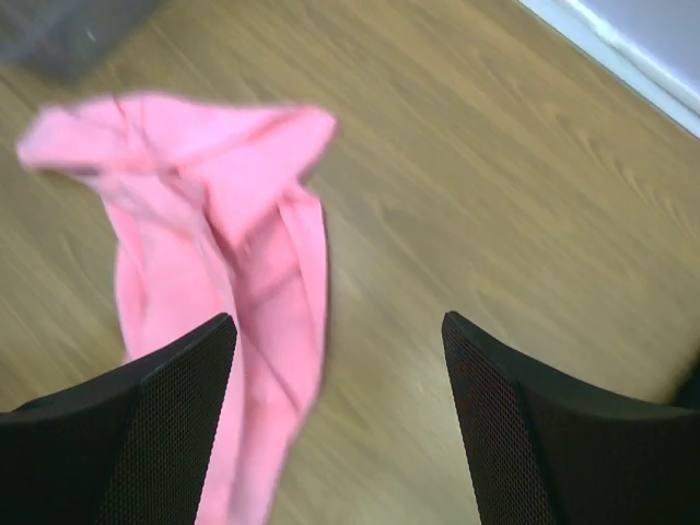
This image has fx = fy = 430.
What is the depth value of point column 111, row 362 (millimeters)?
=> 372 millimeters or so.
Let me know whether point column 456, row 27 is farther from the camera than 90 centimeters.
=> no
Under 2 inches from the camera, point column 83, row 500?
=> no
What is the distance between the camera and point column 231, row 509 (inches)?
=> I'd say 12.9 inches.
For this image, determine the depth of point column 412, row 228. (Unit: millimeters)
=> I'd estimate 376 millimeters.
